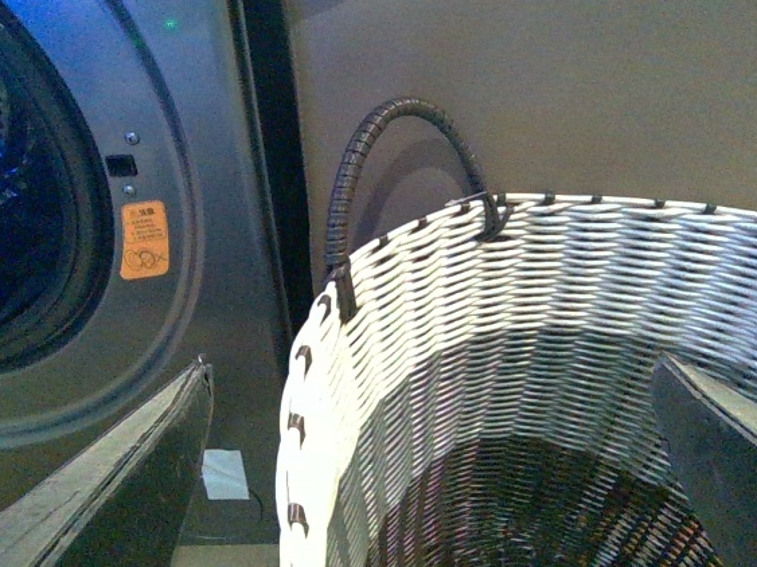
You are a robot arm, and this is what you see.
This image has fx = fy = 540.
Q: Left of the end effector or right of it, where's the basket at (482,327)?
A: I'm going with right.
Q: Does aligning the hand with the black handle at (343,198) involve moving right?
A: no
Q: How far away along the pointing direction is the black handle at (343,198) from the gripper fingertips?
A: Approximately 17.7 cm.
Q: What's the camera depth reading for the basket at (482,327)?
A: 42.4 cm from the camera.
